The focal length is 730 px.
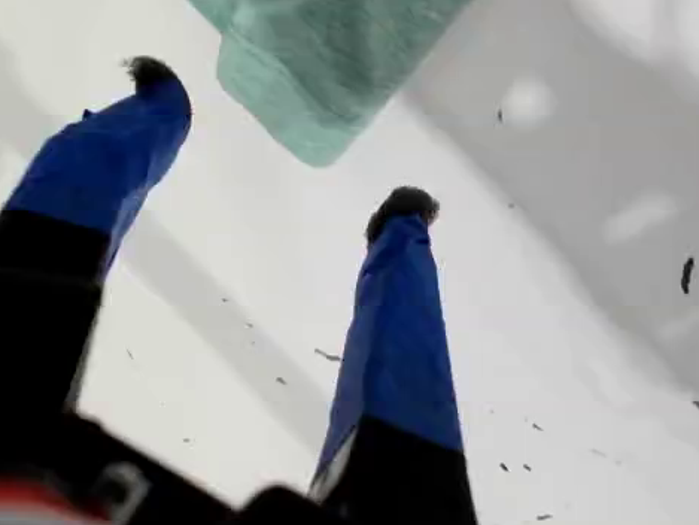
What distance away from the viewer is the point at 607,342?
200 mm

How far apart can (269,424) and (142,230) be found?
9.4 cm

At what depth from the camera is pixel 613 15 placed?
6.03 inches

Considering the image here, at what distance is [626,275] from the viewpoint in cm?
18.6

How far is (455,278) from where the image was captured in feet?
0.69

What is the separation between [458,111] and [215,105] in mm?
75

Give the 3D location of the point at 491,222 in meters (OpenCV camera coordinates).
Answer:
(0.038, -0.011, 0.195)

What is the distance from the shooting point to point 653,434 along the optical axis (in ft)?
0.69

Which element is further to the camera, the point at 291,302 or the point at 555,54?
the point at 291,302

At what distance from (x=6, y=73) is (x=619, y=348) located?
212 millimetres

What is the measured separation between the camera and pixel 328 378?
263 millimetres

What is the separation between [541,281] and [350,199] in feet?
0.19

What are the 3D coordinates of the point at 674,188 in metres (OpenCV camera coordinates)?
(0.075, -0.017, 0.168)

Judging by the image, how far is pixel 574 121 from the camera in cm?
17.0

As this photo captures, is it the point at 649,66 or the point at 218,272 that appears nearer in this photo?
the point at 649,66

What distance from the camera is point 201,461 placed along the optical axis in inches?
13.29

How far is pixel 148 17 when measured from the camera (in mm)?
208

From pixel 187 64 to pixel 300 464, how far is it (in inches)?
6.68

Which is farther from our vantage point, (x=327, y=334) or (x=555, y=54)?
(x=327, y=334)

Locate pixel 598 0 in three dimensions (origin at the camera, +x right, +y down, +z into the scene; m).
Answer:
(0.052, -0.055, 0.153)
